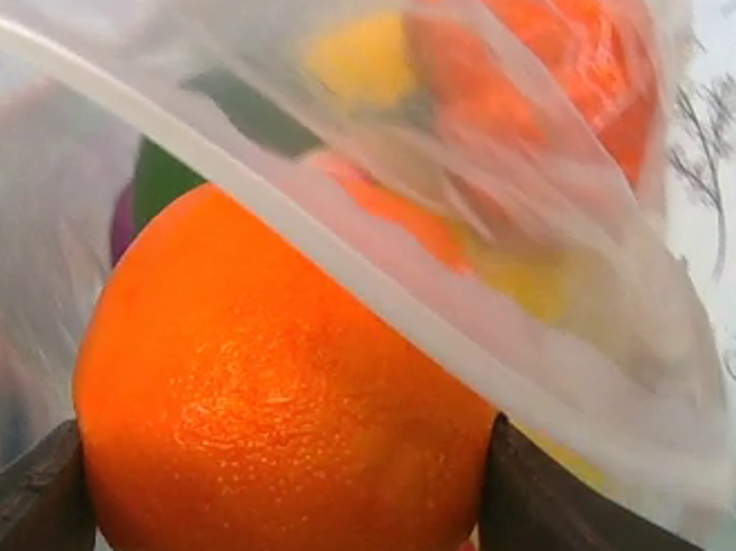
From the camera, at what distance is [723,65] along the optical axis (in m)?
0.295

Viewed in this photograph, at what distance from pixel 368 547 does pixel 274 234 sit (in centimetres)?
4.5

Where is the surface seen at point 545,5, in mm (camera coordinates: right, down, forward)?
(38, -57, 194)

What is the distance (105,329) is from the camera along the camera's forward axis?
0.401ft

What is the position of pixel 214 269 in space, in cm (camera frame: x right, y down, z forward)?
(-2.1, -0.1, 11.9)

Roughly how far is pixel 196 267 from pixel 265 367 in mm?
17

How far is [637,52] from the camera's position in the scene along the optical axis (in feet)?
0.650

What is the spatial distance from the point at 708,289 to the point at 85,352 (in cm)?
21.8

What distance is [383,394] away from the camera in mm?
118

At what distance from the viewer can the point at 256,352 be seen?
0.116 meters

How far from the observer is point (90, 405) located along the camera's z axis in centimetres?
12.1

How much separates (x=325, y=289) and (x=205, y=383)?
2.0 centimetres

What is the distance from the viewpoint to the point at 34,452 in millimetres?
123

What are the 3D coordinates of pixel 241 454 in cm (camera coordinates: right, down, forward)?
(-1.7, 2.4, 11.4)

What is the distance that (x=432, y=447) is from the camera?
121mm

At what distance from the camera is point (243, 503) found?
0.114 metres
